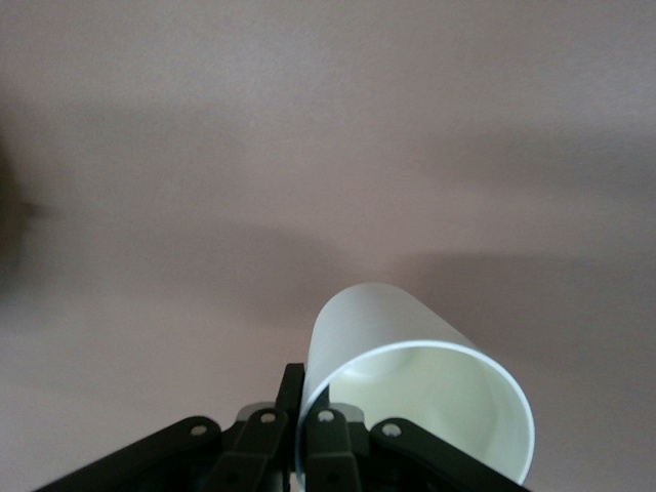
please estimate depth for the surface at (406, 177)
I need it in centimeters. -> 25.2 cm
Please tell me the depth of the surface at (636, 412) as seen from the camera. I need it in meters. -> 0.272 m
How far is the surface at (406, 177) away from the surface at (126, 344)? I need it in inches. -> 10.9 in
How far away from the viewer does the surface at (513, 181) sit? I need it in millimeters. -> 240 mm
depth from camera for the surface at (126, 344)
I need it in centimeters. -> 34.6 cm
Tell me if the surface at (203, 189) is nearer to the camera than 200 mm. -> No
